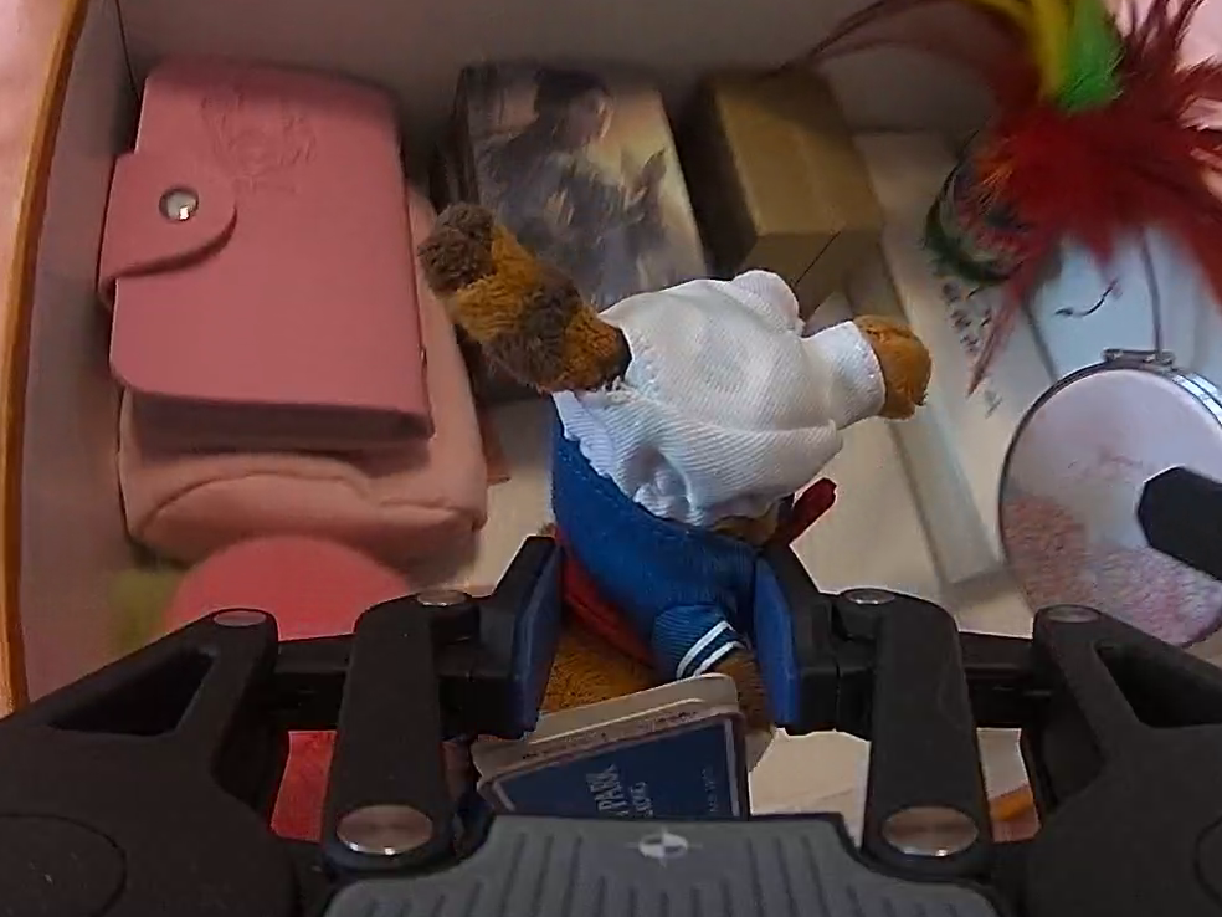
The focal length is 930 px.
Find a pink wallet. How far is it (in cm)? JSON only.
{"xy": [258, 275], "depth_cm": 19.9}
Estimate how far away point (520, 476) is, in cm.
26.2
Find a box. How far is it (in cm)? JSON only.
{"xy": [776, 173], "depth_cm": 26.5}
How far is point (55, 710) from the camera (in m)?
0.07
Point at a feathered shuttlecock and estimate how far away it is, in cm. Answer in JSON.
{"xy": [1100, 145], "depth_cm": 24.1}
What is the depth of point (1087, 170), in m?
0.24
